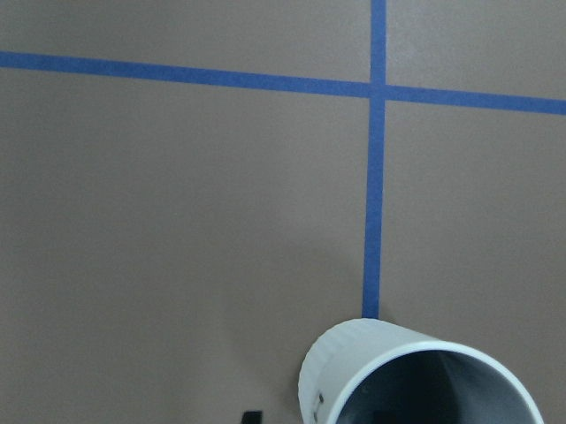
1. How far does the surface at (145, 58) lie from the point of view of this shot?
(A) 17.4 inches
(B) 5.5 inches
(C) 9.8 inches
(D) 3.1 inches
(C) 9.8 inches
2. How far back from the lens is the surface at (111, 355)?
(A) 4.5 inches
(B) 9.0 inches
(B) 9.0 inches
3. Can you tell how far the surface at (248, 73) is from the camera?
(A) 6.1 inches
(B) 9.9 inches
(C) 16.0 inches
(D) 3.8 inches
(B) 9.9 inches
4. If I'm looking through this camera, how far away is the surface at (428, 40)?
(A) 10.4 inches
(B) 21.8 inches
(A) 10.4 inches
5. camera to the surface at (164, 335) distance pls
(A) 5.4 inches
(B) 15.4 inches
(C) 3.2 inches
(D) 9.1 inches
(D) 9.1 inches
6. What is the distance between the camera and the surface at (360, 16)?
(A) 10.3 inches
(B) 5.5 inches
(A) 10.3 inches
